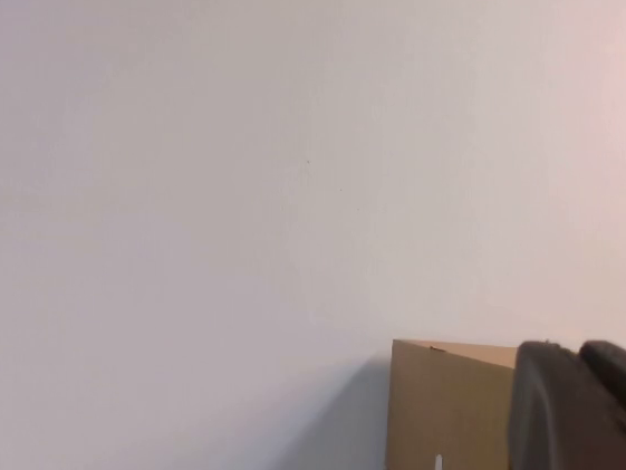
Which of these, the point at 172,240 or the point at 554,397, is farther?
the point at 172,240

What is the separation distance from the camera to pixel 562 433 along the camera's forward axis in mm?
84

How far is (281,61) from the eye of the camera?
33.6 centimetres

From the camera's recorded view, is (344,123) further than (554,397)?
Yes

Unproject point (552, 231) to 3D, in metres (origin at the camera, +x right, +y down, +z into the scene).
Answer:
(0.120, -0.002, 0.342)

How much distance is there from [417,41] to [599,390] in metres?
0.281

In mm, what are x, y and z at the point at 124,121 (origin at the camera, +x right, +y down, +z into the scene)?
(-88, -53, 318)

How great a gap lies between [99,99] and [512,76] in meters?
0.207

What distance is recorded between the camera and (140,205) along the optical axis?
31.2 centimetres

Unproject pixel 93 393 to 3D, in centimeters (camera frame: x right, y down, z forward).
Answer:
(-9.6, 6.9, 29.4)

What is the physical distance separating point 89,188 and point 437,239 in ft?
0.546

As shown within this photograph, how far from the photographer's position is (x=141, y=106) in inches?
12.62

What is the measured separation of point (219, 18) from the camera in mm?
335

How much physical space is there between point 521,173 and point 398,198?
0.217 feet

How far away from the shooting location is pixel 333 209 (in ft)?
1.069

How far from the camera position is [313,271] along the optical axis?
31.9 centimetres

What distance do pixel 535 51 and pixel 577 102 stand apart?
3.4cm

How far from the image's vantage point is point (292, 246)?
1.048 ft

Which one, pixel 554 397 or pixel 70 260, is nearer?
pixel 554 397

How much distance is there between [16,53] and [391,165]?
7.23 inches

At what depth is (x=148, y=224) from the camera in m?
0.311
